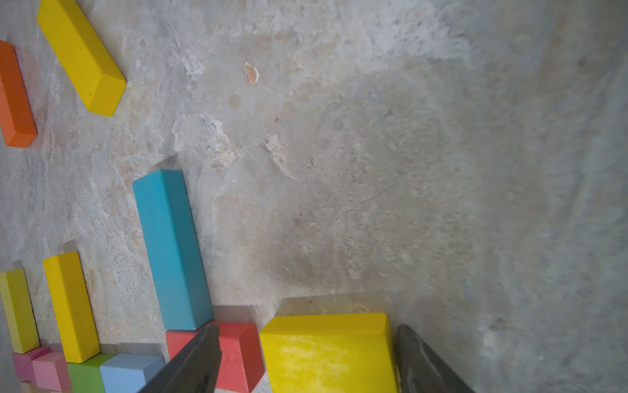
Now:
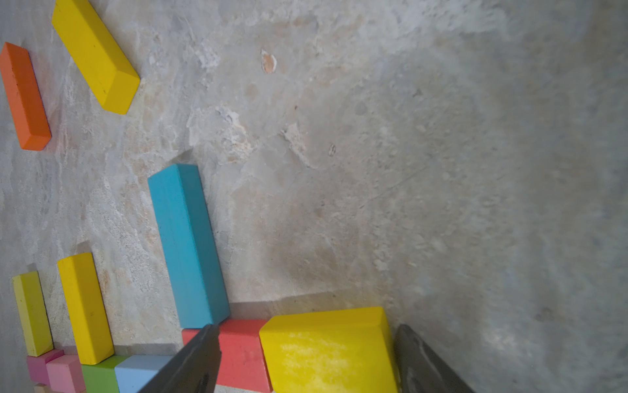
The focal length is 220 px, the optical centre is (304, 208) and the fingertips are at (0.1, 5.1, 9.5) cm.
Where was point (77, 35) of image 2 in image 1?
[62, 35]
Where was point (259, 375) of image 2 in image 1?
[238, 377]
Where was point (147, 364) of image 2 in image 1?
[133, 363]
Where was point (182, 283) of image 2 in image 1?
[165, 286]
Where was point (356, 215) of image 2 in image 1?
[332, 226]
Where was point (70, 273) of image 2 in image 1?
[55, 272]
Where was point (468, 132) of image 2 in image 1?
[434, 152]
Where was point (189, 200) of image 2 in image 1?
[173, 205]
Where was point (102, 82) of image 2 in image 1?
[87, 84]
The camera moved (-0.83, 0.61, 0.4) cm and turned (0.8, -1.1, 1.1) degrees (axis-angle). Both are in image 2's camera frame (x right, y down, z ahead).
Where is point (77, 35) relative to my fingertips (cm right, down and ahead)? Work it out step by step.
Same point in image 1: (62, 35)
Lens distortion: small
With the camera's turn undone = (62, 35) rotated by (-0.8, 1.1, -1.1) degrees = (70, 48)
Parallax in y = 48 - 35 = 13 px
Pixels from centre = 48 - 208 = -160 px
Depth = (focal length × move down - pixels from centre × move ahead) / parallax = (220 × 0.61 - (-160) × 0.4) / 13 = (134.2 - (-64)) / 13 = 198.2 / 13 = 15.2 cm
Right of the camera ≈ -15.6 cm
Down from the camera ≈ -11.2 cm
Offset = (right, down, depth) - fingertips = (-15.6, -11.2, 15.2) - (0.1, 5.1, 9.5) = (-15.7, -16.3, 5.7) cm
Between the fingers? no
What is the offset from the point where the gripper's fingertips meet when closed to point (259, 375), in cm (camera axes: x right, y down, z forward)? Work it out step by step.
Same point in image 1: (238, 377)
Lens distortion: small
With the camera's turn undone = (238, 377) rotated by (-0.8, 1.1, -1.1) degrees = (245, 382)
Parallax in x = 245 - 259 = -14 px
Pixels from centre = 245 - 304 = -59 px
Depth = (focal length × move right - pixels from centre × move ahead) / parallax = (220 × (-0.83) - (-59) × 0.4) / (-14) = (-182.6 - (-23.6)) / (-14) = -159 / (-14) = 11.4 cm
Right of the camera ≈ -2.3 cm
Down from the camera ≈ 8.1 cm
Offset = (right, down, depth) - fingertips = (-2.3, 8.1, 11.4) - (0.1, 5.1, 9.5) = (-2.4, 3.0, 1.9) cm
Between the fingers? no
